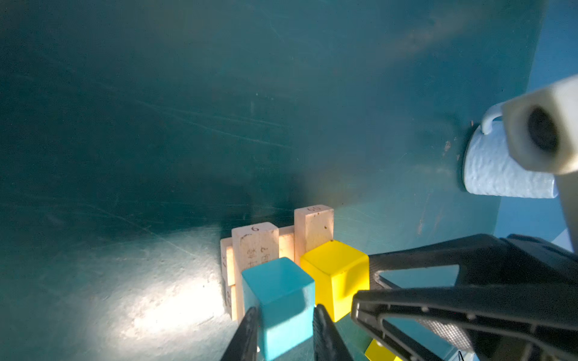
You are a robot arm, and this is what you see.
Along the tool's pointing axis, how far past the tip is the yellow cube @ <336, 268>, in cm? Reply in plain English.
Only counting the approach direction, the yellow cube @ <336, 268> is forward of the fingertip plane by 2.6 cm.
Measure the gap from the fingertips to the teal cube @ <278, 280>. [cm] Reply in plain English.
From the end effector fingertips to the teal cube @ <278, 280> it is 1.5 cm.
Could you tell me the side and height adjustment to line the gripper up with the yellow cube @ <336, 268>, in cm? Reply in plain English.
The in-plane displacement between the gripper axis and the yellow cube @ <336, 268> amounts to 3.1 cm right and 0.2 cm up.
